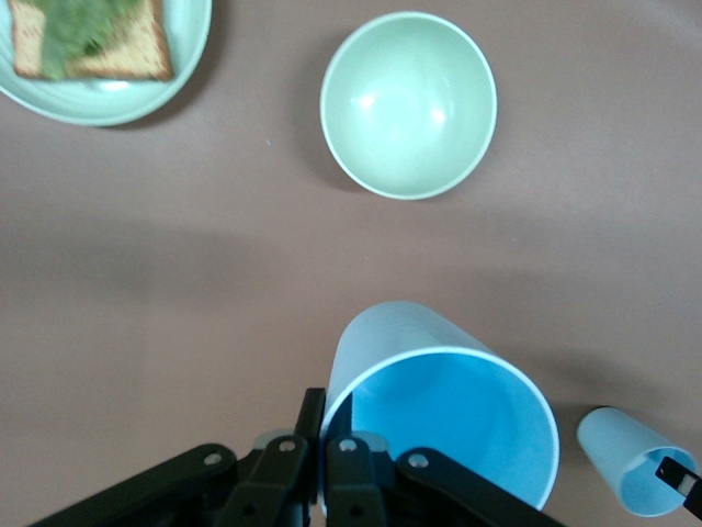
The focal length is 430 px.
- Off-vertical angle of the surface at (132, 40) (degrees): 88
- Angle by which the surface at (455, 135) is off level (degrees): 49
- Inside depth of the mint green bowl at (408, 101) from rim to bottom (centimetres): 4.2
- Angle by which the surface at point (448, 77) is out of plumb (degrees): 42
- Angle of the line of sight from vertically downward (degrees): 14
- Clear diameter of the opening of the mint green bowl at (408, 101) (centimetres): 12.6
